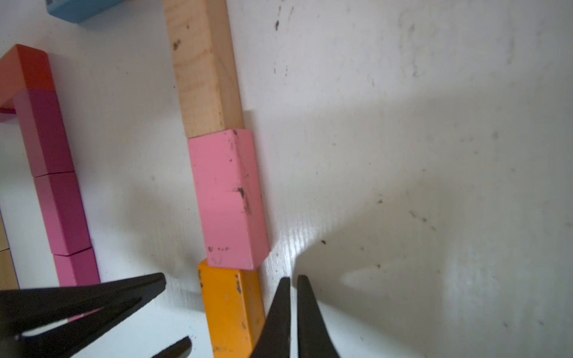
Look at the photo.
> Figure out the length of the pink block near (228, 198). Use millimeters. Digits only.
60
> What's the grasp width for the pink block near (228, 198)? Use millimeters. Digits only.
31
> What's the distance to the pink block near (228, 198) from the camera position? Use millimeters. Digits only.
91
> How far does the orange block near (232, 309) lie from the point of view of this shot? Use millimeters. Digits only.
101
